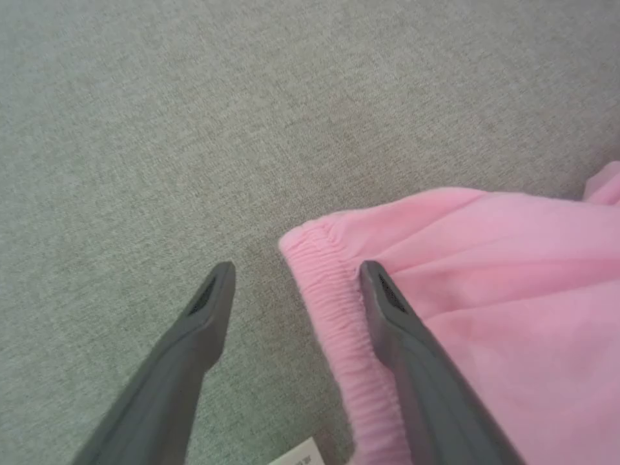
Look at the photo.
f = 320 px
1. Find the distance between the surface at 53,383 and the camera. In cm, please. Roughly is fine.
The surface at 53,383 sits about 12 cm away.
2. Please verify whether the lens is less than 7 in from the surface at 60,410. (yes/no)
yes
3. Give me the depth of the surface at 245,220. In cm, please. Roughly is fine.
Roughly 14 cm from the viewpoint.
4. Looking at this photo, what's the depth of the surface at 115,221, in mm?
Roughly 136 mm.
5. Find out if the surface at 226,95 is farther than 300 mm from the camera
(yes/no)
no
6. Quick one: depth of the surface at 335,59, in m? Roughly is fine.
0.17 m, roughly.
